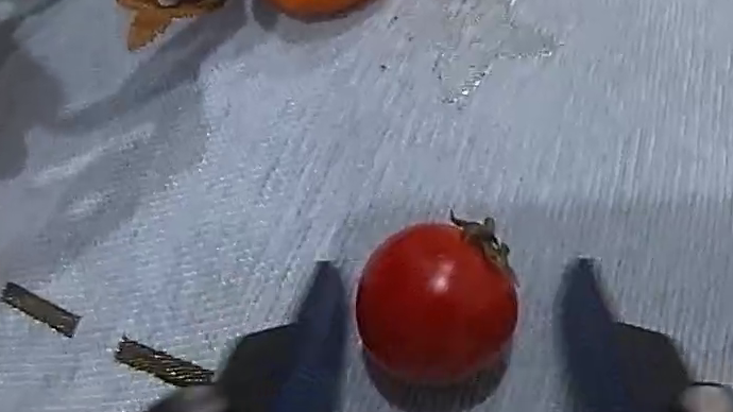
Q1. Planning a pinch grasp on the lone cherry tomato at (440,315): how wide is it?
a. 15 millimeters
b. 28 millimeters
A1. b

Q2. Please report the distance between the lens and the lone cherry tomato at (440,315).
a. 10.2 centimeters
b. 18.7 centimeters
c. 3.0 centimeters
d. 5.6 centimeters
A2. a

